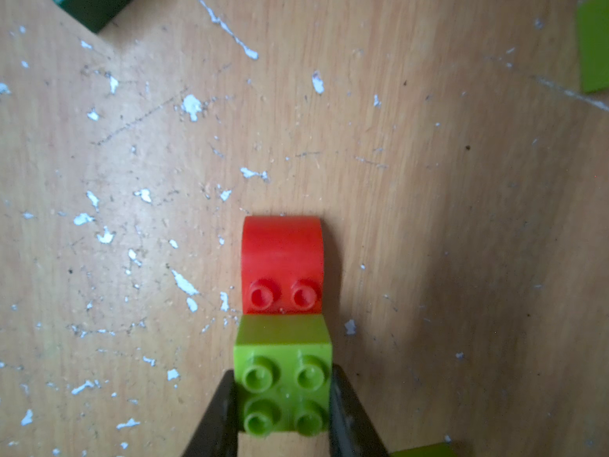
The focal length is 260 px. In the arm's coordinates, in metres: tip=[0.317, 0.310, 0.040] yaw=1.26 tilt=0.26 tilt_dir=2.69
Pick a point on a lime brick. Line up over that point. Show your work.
Lime brick: pixel (282, 367)
Spot straight below the gripper: (276, 382)
Error right in the image ≈ 0.001 m
Error up in the image ≈ 0.014 m
Image right, in the arm's axes = (cos(yaw), sin(yaw)) = (cos(1.26), sin(1.26)) = (0.306, 0.952)
Image up, in the arm's axes = (-sin(yaw), cos(yaw)) = (-0.952, 0.306)
Move = error right × image right + error up × image up = 0.001 × (0.306, 0.952) + 0.014 × (-0.952, 0.306) = (-0.013, 0.005) m
New position = tip + move = (0.317, 0.310) + (-0.013, 0.005) = (0.304, 0.315) m
Distance to move = √((-0.013)² + 0.005²) = 0.014 m
Lined up already (within 0.02 m)? 0.014 < 0.02, so yes
